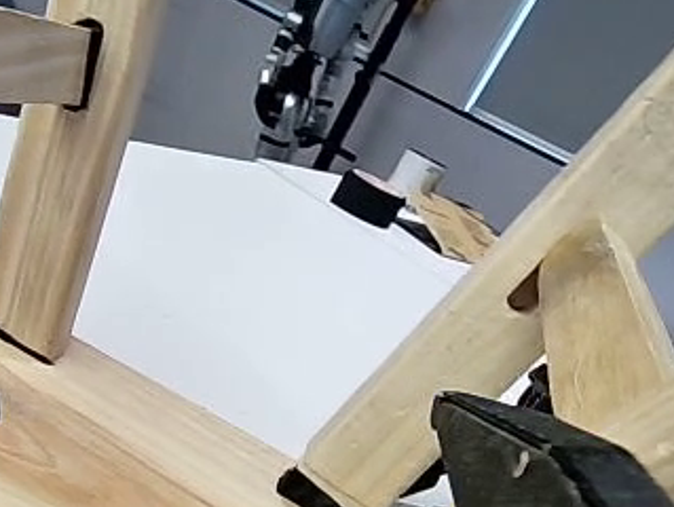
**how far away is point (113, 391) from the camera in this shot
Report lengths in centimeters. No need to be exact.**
25 centimeters

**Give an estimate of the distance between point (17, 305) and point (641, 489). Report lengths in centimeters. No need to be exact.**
24 centimeters

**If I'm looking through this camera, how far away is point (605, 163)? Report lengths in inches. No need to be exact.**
9 inches

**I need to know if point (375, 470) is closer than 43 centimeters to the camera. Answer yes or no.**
yes

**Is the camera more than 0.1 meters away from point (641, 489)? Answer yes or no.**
no

